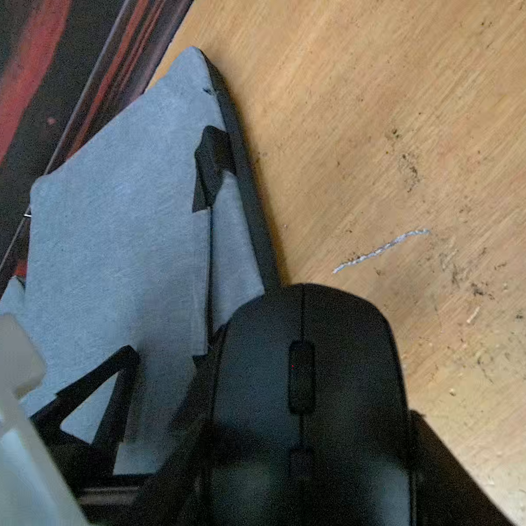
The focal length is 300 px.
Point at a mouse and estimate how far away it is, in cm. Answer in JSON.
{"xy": [311, 442], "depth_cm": 7.2}
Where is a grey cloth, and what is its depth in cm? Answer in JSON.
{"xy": [133, 261], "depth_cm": 25.8}
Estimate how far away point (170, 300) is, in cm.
23.1
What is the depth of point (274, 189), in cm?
23.3
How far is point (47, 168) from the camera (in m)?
0.387
